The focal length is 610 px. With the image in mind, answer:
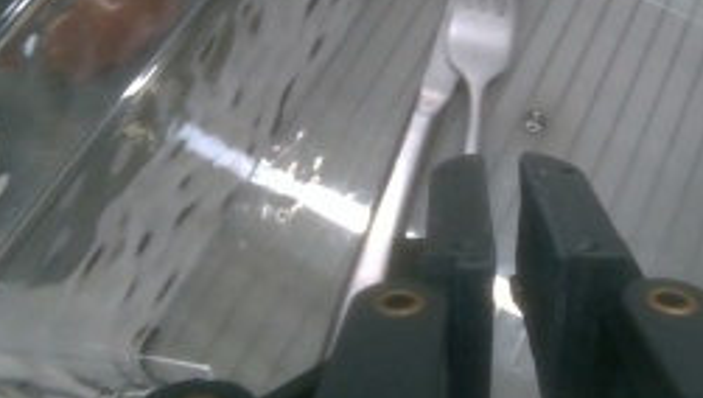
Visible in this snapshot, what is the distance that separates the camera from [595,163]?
19.6 centimetres

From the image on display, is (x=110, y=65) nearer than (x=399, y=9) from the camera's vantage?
Yes

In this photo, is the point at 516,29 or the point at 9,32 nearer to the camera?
the point at 9,32

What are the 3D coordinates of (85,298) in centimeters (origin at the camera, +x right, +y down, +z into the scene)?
(-6.0, 2.2, 15.1)

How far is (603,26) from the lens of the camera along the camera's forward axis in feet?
0.692

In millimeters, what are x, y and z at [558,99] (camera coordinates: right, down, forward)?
(73, -35, 204)

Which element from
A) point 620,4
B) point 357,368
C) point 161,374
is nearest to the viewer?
point 357,368

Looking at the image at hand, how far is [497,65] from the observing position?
21.0 centimetres

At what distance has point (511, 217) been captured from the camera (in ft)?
0.636

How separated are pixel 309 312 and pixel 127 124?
82mm

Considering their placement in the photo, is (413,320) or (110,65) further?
(110,65)

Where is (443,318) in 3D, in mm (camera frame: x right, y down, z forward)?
(11, 13, 69)

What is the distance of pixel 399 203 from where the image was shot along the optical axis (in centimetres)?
19.6

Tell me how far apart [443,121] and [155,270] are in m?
0.100

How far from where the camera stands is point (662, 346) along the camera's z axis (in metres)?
0.059

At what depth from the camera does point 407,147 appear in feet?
0.661

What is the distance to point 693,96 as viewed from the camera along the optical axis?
0.657ft

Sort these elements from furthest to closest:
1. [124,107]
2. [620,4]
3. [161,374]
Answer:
1. [620,4]
2. [161,374]
3. [124,107]

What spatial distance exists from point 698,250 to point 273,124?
144 millimetres

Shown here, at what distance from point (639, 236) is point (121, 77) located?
164 mm

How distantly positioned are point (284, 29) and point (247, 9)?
0.022m

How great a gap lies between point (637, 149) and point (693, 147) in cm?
2.0

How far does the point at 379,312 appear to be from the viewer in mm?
71
